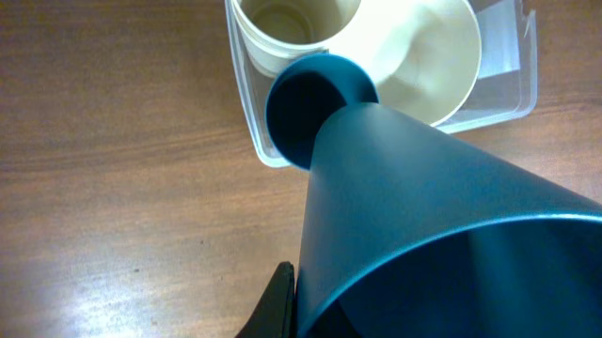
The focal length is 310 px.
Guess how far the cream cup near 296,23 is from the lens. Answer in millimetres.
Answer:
383
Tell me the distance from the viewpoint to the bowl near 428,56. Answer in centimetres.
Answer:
37.7
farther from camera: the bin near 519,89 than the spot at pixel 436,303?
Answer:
Yes
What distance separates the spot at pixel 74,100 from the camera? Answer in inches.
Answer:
14.4
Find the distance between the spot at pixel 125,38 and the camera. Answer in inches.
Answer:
14.4
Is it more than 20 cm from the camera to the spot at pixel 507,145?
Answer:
Yes
